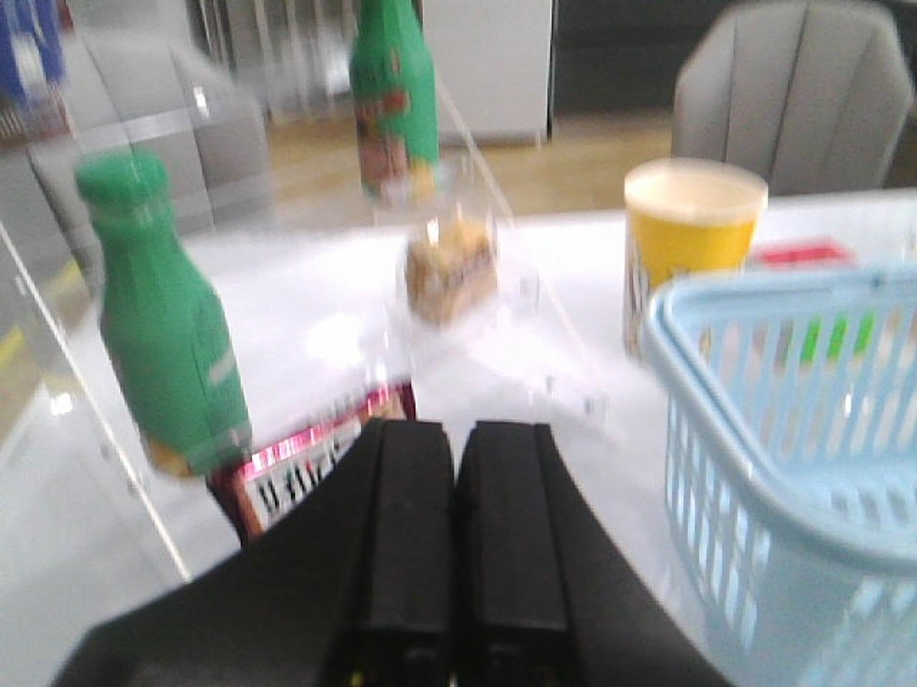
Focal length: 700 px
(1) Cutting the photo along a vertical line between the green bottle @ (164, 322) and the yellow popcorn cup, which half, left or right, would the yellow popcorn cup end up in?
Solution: Right.
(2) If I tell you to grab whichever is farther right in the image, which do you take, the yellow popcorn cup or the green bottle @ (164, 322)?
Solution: The yellow popcorn cup.
